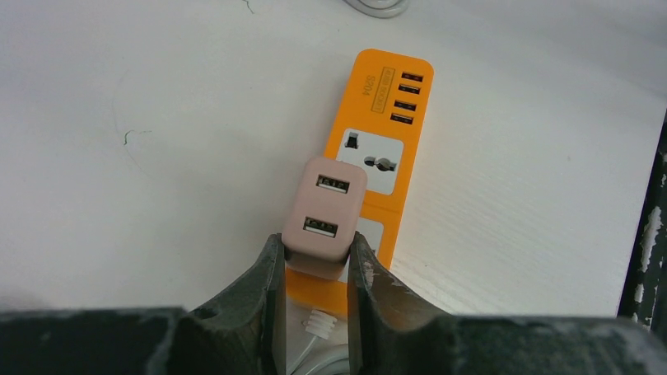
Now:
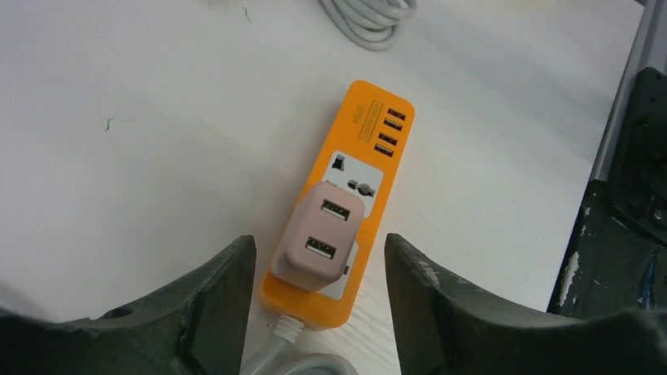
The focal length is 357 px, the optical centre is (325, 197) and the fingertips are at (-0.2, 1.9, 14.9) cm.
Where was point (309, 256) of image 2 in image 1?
[309, 238]
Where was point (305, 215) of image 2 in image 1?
[298, 194]
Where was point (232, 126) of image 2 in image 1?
[241, 121]
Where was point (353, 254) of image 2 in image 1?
[375, 234]
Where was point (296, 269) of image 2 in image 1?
[300, 255]
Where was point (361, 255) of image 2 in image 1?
[388, 235]
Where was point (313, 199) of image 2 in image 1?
[306, 176]
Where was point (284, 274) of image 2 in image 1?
[296, 264]
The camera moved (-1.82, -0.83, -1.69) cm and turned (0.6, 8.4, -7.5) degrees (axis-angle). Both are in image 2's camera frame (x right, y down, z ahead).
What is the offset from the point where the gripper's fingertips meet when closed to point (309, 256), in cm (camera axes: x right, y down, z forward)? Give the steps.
Same point in image 1: (309, 238)
Lens distortion: small
With the camera's turn undone = (309, 238) rotated by (-0.6, -8.4, 7.5) degrees = (250, 237)
Disparity in x = 250 − 309 = -59 px
Pixels from centre = 250 − 325 = -75 px
Depth = (focal length × move right − pixels from centre × move ahead) ÷ disparity = (357 × (-1.82) − (-75) × (-1.69)) ÷ (-59) = (-649.74 − 126.75) ÷ (-59) = -776.49 ÷ (-59) = 13.2 cm
Right of the camera = (x − centre x) × depth ÷ focal length = (309 − 325) × 13.2 ÷ 357 = -0.6 cm
Down from the camera = (y − centre y) × depth ÷ focal length = (256 − 197) × 13.2 ÷ 357 = 2.2 cm
Offset = (right, down, depth) − fingertips = (-0.6, 2.2, 13.2) − (-0.2, 1.9, 14.9) = (-0.4, 0.3, -1.7) cm
Is that point where the fingertips would close? maybe
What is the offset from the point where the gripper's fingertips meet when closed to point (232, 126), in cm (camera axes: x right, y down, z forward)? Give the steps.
Same point in image 1: (241, 121)
Lens distortion: small
With the camera's turn undone = (241, 121) rotated by (-0.6, -8.4, 7.5) degrees = (195, 107)
Disparity in x = 195 − 232 = -37 px
Pixels from centre = 195 − 325 = -130 px
Depth = (focal length × move right − pixels from centre × move ahead) ÷ disparity = (357 × (-1.82) − (-130) × (-1.69)) ÷ (-37) = (-649.74 − 219.7) ÷ (-37) = -869.44 ÷ (-37) = 23.5 cm
Right of the camera = (x − centre x) × depth ÷ focal length = (232 − 325) × 23.5 ÷ 357 = -6.1 cm
Down from the camera = (y − centre y) × depth ÷ focal length = (126 − 197) × 23.5 ÷ 357 = -4.7 cm
Offset = (right, down, depth) − fingertips = (-6.1, -4.7, 23.5) − (-0.2, 1.9, 14.9) = (-5.9, -6.6, 8.6) cm
Is that point where the fingertips would close? no
